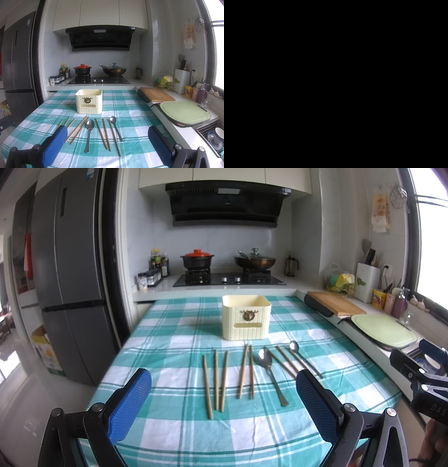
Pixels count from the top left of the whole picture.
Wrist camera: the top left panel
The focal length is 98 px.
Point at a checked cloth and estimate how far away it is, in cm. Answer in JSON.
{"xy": [124, 166], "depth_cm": 26.8}
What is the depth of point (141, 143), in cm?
37.0
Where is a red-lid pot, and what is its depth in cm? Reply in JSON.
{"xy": [82, 69], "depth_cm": 119.4}
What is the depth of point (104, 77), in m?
1.44
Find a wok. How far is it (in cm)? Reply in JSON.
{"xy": [114, 70], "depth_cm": 114.7}
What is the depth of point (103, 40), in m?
1.23
